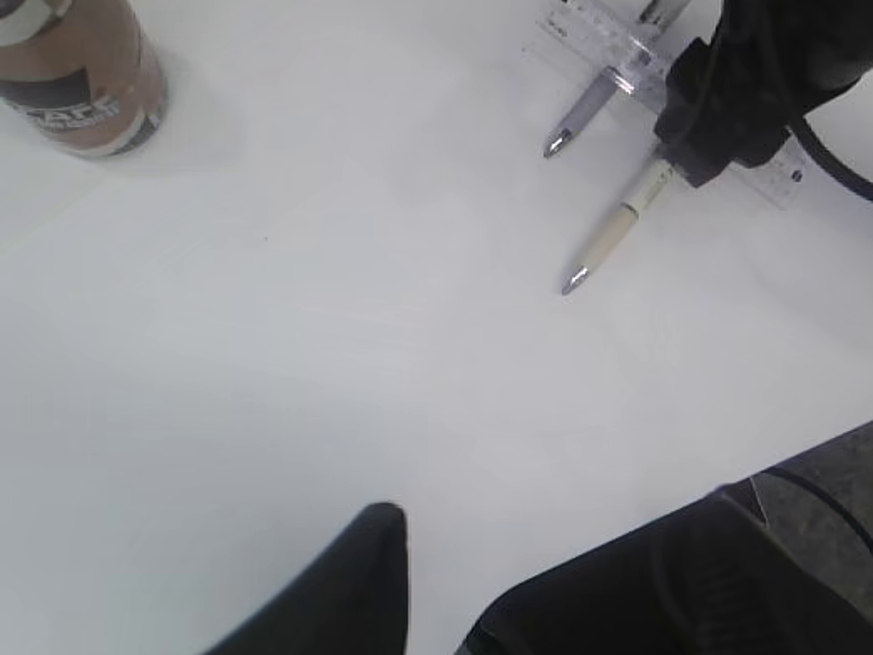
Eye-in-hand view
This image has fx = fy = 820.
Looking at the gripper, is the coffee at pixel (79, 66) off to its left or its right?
left
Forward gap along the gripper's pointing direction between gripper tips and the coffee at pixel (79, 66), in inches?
7.7
